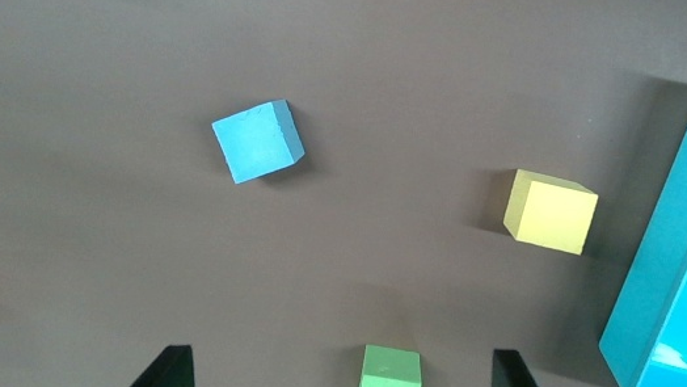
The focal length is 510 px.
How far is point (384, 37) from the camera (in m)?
0.497
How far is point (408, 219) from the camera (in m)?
0.533
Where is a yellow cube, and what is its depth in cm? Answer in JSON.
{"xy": [551, 209], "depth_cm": 46.3}
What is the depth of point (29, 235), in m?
0.550
